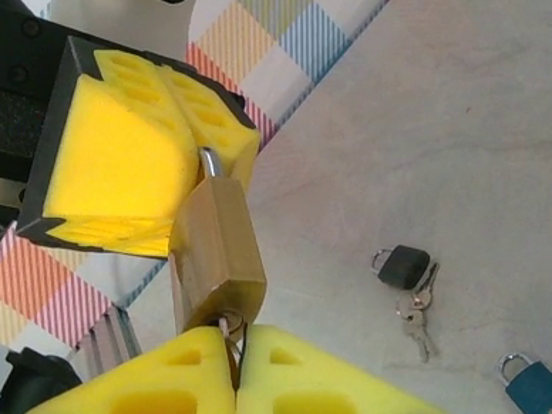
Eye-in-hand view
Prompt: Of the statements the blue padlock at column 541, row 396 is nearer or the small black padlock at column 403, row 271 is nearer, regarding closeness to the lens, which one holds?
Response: the blue padlock is nearer

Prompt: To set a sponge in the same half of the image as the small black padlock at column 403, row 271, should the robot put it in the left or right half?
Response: right

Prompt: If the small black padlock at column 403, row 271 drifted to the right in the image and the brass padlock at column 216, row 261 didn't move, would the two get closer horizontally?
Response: no

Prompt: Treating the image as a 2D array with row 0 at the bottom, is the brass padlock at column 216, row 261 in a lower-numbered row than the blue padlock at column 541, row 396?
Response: no

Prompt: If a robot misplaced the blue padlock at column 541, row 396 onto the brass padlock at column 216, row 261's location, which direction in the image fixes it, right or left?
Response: right

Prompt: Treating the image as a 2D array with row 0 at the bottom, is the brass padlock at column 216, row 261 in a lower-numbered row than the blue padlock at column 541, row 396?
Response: no

